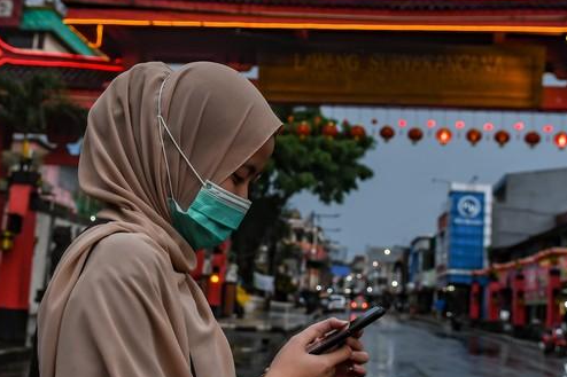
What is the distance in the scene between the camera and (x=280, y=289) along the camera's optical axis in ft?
187

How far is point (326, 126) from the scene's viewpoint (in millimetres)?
15968

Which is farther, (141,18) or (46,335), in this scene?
(141,18)

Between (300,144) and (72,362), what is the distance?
29.5m

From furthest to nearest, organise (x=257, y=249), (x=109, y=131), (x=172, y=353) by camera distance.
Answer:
(x=257, y=249) → (x=109, y=131) → (x=172, y=353)

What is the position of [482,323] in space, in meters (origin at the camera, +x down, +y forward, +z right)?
(8.47, 43.81, 12.47)

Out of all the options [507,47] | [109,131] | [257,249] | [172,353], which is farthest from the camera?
[257,249]

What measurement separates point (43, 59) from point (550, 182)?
3813 centimetres

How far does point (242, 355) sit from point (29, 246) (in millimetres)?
5374

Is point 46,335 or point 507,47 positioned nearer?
point 46,335

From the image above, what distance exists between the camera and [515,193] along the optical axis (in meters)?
48.6

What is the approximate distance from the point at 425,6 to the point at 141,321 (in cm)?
1499

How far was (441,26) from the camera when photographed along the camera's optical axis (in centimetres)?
1500

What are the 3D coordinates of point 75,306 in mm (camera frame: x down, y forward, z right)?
(183, 1120, -320)

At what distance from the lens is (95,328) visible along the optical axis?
1087 millimetres

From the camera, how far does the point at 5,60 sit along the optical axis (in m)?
18.2

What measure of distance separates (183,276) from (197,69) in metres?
0.38

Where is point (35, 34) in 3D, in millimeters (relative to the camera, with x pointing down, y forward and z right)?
(-7020, 34368, -11360)

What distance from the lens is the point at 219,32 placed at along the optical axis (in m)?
16.4

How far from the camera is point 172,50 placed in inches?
670

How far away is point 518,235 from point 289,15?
3582 cm

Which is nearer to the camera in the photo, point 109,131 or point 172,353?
point 172,353

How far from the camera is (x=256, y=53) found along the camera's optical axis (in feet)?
52.9
